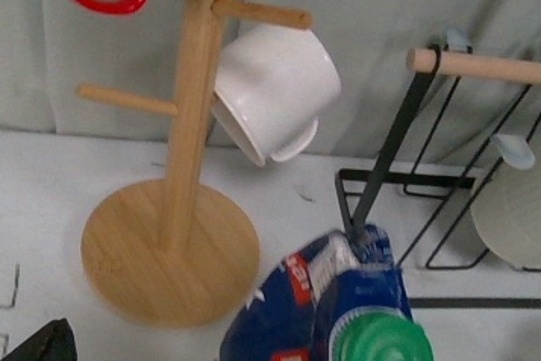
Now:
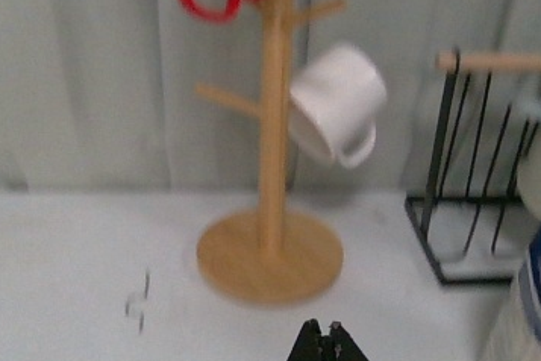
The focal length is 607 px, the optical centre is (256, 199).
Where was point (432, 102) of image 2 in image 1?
[389, 75]
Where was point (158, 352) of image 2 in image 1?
out of view
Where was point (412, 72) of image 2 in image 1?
[373, 41]
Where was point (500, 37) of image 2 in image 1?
[487, 13]
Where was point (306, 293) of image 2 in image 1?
[211, 312]
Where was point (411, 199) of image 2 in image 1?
[345, 174]
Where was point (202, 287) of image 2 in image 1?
[85, 293]
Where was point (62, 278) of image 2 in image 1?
out of view
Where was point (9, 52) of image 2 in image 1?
out of view
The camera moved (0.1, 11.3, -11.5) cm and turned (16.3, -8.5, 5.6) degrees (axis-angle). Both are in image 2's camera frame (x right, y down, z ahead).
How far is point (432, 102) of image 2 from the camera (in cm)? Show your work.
In image 1: (389, 75)
Lens distortion: small
Corrected for the turn = (389, 75) rotated by (-16.3, 8.5, -5.6) degrees = (479, 231)
Disparity in y = 231 - 102 = 129 px
Pixels from centre = 231 - 199 = 32 px
Depth = (focal length × move down - pixels from centre × move ahead) / disparity = (607 × 11.3 - 32 × (-11.5)) / 129 = (6859.1 - (-368)) / 129 = 7227.1 / 129 = 56.0 cm
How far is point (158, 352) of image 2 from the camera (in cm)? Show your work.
In image 1: out of view, so can't triangulate
Depth ≈ 44.0 cm
